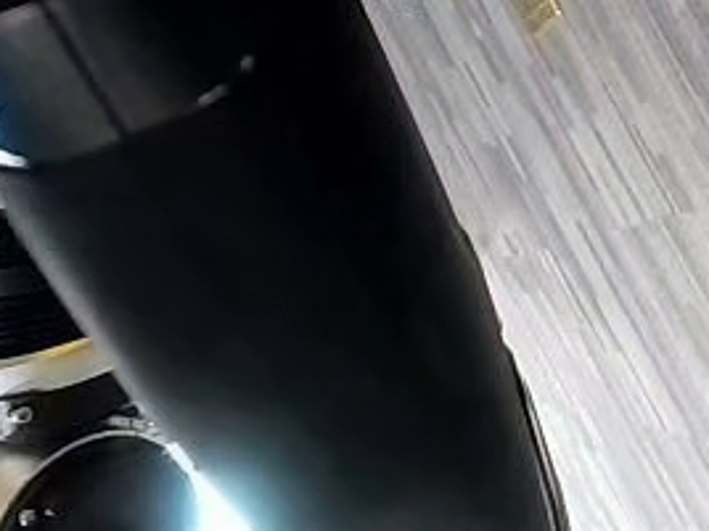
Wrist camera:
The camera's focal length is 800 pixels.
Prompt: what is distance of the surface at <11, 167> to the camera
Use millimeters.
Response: 63

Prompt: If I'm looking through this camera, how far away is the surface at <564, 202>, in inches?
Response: 61.2

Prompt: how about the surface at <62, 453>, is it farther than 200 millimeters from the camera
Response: Yep

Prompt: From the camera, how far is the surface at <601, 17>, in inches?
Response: 44.6

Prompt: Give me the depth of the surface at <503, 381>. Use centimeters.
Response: 9.1

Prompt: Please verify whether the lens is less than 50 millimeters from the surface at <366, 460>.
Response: Nope

